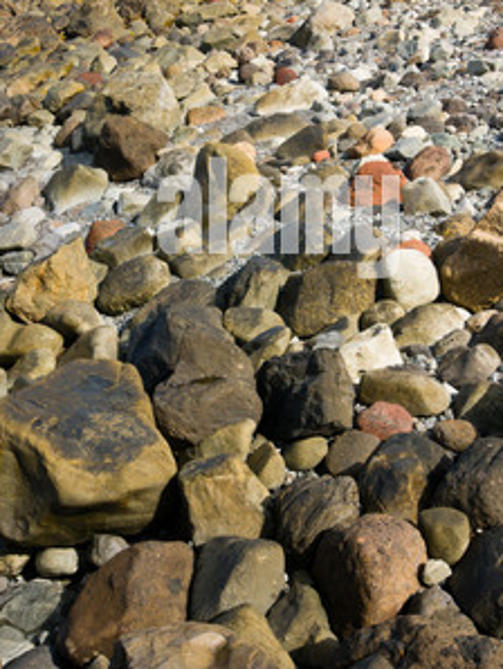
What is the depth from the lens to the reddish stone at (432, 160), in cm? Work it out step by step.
Edge pixels: (408, 164), (452, 164)
Real size across the view ≈ 37.8 cm
Size in the image = 452 - 408 = 44 px
Focal length ≈ 770 px
Depth = focal length · real size / size in the image = 770 · 37.8 / 44 = 661.5 cm
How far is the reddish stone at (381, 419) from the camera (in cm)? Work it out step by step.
Edge pixels: (355, 421), (413, 421)
Real size across the view ≈ 29.9 cm
Size in the image = 413 - 355 = 58 px
Depth = focal length · real size / size in the image = 770 · 29.9 / 58 = 396.9 cm
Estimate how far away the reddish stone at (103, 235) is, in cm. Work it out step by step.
Edge pixels: (85, 249), (123, 221)
Real size across the view ≈ 38.7 cm
Size in the image = √((123 - 85)² + (249 - 221)²) = 47 px
Depth = focal length · real size / size in the image = 770 · 38.7 / 47 = 634.0 cm
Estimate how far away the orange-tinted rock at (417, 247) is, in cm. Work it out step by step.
Edge pixels: (399, 242), (431, 252)
Real size across the view ≈ 23.0 cm
Size in the image = √((431 - 399)² + (252 - 242)²) = 34 px
Depth = focal length · real size / size in the image = 770 · 23.0 / 34 = 520.9 cm
